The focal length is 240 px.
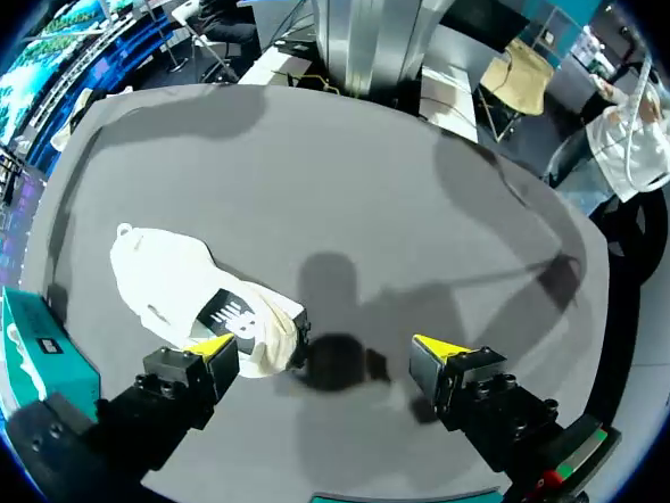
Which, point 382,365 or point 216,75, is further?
point 216,75

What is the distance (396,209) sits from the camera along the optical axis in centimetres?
30.7

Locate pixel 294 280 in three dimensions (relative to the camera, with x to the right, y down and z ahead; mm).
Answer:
(-48, 34, 281)

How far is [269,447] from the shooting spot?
0.23 metres

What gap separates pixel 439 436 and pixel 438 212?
319mm

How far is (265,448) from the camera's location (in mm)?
226

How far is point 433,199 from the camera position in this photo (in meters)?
0.31

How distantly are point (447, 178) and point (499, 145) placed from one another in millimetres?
1529

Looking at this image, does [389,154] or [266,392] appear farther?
[389,154]

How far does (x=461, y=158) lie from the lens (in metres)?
0.33

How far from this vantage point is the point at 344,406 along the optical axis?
247 millimetres

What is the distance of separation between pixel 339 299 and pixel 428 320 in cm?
11.5

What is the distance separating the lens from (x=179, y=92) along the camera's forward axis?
0.35 m

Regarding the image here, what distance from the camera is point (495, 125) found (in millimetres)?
1314

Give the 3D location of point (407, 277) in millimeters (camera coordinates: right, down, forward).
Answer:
(90, 32, 287)

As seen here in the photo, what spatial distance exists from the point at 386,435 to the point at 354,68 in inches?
31.32

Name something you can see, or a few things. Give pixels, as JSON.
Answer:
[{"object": "shoe", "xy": [190, 289]}]

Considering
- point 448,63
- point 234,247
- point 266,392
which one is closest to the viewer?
point 266,392
